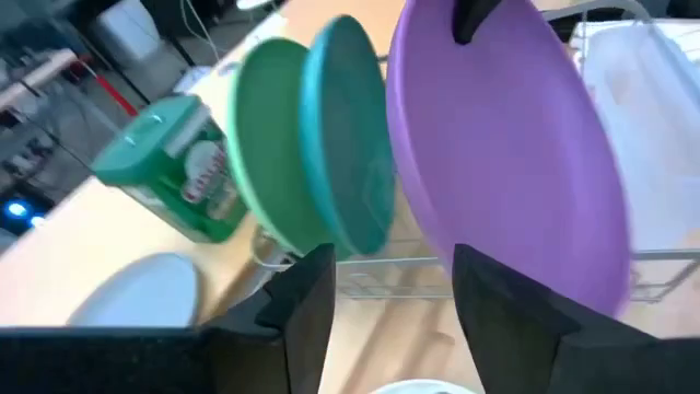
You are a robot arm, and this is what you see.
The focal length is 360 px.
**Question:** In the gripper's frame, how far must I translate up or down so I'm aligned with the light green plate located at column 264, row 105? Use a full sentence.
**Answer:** In the tool frame, the vertical correction needed to align with the light green plate located at column 264, row 105 is 2.6 centimetres up.

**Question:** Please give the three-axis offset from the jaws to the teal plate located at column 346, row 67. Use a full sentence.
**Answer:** The arm brings its fingertips to the teal plate located at column 346, row 67 by translating the gripper 1.8 centimetres left, 6.0 centimetres up and 27.7 centimetres forward.

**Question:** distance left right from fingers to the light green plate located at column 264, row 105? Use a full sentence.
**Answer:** Centering the tool tip on the light green plate located at column 264, row 105 calls for a sideways translation of 9.2 centimetres left.

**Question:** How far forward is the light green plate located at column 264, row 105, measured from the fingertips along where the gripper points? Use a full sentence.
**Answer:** The gripper's remaining advance to be level with the light green plate located at column 264, row 105 is 23.6 centimetres.

